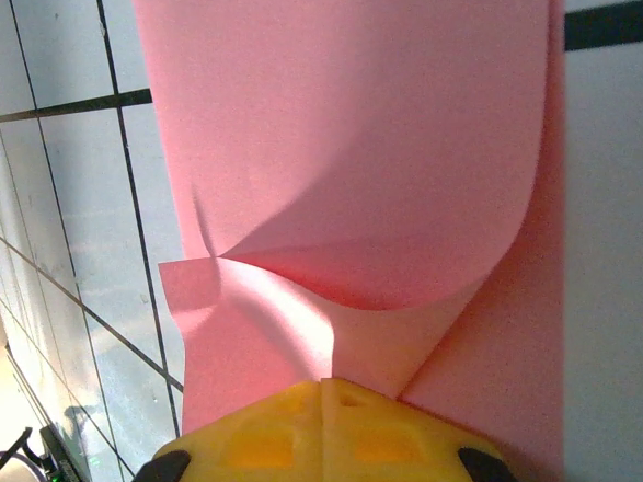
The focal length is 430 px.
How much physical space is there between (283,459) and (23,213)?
292mm

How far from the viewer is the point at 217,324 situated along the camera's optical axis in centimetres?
11.6

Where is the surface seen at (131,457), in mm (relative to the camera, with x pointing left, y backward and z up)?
(105, -235, -120)

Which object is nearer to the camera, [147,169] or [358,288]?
[358,288]

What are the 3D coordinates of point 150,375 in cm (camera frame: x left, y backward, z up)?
(7.1, -17.7, -5.6)

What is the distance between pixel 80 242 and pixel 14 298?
293mm

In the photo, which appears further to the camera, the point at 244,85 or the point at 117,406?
the point at 117,406

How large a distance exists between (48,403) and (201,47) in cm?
47.3

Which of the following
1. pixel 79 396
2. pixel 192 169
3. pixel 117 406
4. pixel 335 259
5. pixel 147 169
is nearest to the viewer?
pixel 335 259

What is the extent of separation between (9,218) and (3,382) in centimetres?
43.0

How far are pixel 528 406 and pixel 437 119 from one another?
4.2 cm

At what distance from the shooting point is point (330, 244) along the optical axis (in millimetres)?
82

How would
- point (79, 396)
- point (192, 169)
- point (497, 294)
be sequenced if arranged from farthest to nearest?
point (79, 396), point (192, 169), point (497, 294)

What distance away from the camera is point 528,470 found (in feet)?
0.210

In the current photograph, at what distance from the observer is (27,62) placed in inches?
7.56

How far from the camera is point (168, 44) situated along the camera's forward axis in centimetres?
10.5

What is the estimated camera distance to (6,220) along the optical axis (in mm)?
340

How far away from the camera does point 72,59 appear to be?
0.153 meters

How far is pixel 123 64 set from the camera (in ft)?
0.410

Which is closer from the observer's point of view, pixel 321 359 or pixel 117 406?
pixel 321 359

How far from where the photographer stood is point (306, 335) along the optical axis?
3.64 inches

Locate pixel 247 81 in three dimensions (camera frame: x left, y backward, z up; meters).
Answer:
(0.015, -0.087, 0.032)

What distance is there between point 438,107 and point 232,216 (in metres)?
0.058
